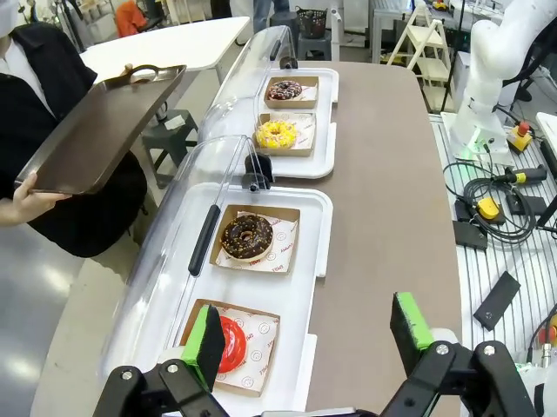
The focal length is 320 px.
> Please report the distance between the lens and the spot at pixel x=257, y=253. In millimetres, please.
Somewhere near 535 mm.
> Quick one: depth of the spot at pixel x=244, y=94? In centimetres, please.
About 59.6 cm.
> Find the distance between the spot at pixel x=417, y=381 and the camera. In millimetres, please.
Estimated at 80 mm.
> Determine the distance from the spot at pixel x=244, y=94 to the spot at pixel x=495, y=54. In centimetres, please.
I'd say 61.8 cm.
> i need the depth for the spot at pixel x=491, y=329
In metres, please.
0.543 m.
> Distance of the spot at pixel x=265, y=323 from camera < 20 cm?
no
